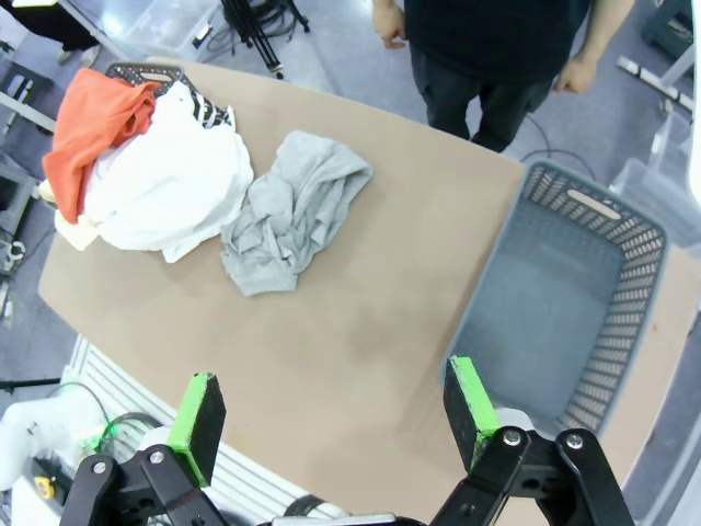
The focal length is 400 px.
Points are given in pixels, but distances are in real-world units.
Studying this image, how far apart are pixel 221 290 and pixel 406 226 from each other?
0.307m

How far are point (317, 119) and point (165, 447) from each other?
616 millimetres

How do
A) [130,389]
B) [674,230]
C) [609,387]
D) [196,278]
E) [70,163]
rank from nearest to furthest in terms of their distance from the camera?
[609,387] < [70,163] < [196,278] < [130,389] < [674,230]

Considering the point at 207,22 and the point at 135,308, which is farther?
the point at 207,22

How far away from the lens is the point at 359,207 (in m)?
0.596

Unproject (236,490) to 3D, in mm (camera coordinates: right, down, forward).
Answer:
(-236, 444, 713)

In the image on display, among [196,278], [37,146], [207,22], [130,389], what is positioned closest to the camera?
[196,278]

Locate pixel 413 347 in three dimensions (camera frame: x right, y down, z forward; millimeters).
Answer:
(89, 105, 556)

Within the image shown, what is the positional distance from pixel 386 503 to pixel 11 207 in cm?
244.2

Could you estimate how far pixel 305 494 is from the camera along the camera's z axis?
2.262 feet

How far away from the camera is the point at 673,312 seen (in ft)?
1.608

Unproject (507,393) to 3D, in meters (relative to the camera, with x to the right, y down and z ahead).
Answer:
(0.224, 0.171, 0.524)

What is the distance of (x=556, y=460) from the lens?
0.280ft

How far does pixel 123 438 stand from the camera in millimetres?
755

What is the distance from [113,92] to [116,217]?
0.707 feet

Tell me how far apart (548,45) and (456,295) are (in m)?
0.466

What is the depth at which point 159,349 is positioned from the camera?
626mm

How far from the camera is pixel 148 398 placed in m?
0.770

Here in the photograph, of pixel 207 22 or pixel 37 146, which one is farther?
pixel 37 146

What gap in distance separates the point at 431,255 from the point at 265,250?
0.797ft

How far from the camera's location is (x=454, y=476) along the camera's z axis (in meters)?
0.521

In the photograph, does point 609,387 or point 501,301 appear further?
point 501,301

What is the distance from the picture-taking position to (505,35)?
550 millimetres
